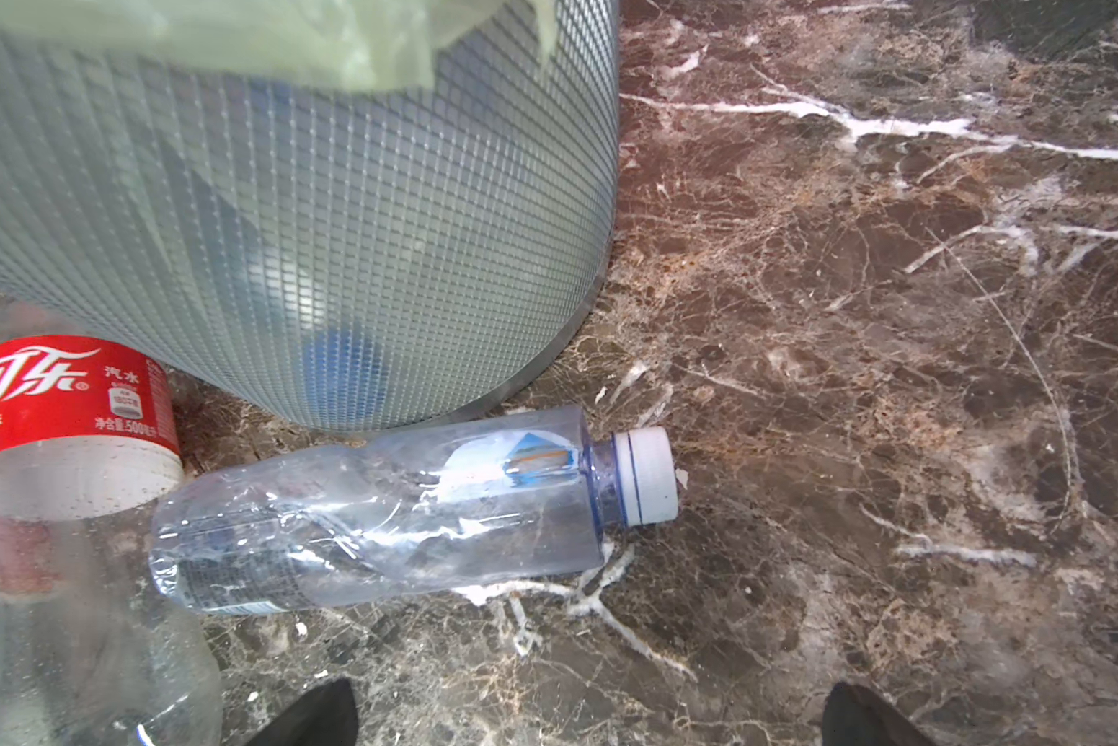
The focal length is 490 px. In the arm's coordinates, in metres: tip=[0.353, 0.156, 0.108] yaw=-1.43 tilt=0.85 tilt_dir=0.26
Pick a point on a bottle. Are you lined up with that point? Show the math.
Bottle: pixel (454, 506)
Going straight down, the gripper lands at: (613, 677)
Error right in the picture ≈ -0.046 m
Error up in the picture ≈ 0.050 m
Picture right, in the arm's axes = (cos(yaw), sin(yaw)) = (cos(-1.43), sin(-1.43)) = (0.140, -0.990)
Picture up, in the arm's axes = (-sin(yaw), cos(yaw)) = (0.990, 0.140)
Move = error right × picture right + error up × picture up = -0.046 × (0.140, -0.990) + 0.050 × (0.990, 0.140) = (0.043, 0.053) m
Goal = tip + move = (0.353, 0.156) + (0.043, 0.053) = (0.396, 0.209) m
Distance to move = √(0.043² + 0.053²) = 0.068 m
Lined up (within 0.02 m)? 0.068 ≥ 0.02, so no
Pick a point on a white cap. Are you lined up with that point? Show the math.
White cap: pixel (641, 446)
Going straight down, the gripper lands at: (613, 677)
Error right in the picture ≈ 0.014 m
Error up in the picture ≈ 0.069 m
Picture right, in the arm's axes = (cos(yaw), sin(yaw)) = (cos(-1.43), sin(-1.43)) = (0.140, -0.990)
Picture up, in the arm's axes = (-sin(yaw), cos(yaw)) = (0.990, 0.140)
Move = error right × picture right + error up × picture up = 0.014 × (0.140, -0.990) + 0.069 × (0.990, 0.140) = (0.070, -0.004) m
Goal = tip + move = (0.353, 0.156) + (0.070, -0.004) = (0.423, 0.152) m
Distance to move = √(0.070² + (-0.004)²) = 0.070 m
Lined up (within 0.02 m)? 0.070 ≥ 0.02, so no
